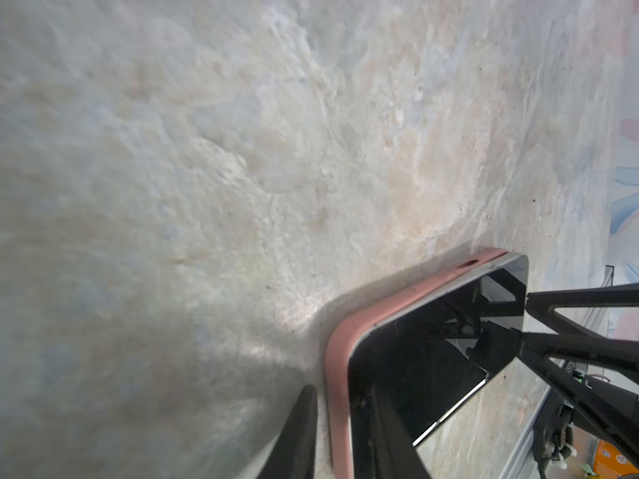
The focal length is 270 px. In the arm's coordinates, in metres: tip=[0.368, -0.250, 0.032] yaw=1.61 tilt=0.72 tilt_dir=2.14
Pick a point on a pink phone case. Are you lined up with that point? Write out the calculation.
Pink phone case: at (346, 338)
Spot straight below the gripper: (325, 386)
Gap right in the picture ≈ 0.008 m
Gap up in the picture ≈ 0.017 m
Picture right, in the arm's axes = (cos(yaw), sin(yaw)) = (cos(1.61), sin(1.61)) = (-0.039, 0.999)
Picture up, in the arm's axes = (-sin(yaw), cos(yaw)) = (-0.999, -0.039)
Move = gap right * picture right + gap up * picture up = 0.008 * (-0.039, 0.999) + 0.017 * (-0.999, -0.039) = (-0.017, 0.007) m
Target = tip + move = (0.368, -0.250) + (-0.017, 0.007) = (0.351, -0.243) m
Length of the move = sqrt((-0.017)^2 + 0.007^2) = 0.018 m
Lined up (within 0.02 m)? 0.018 < 0.02, so yes
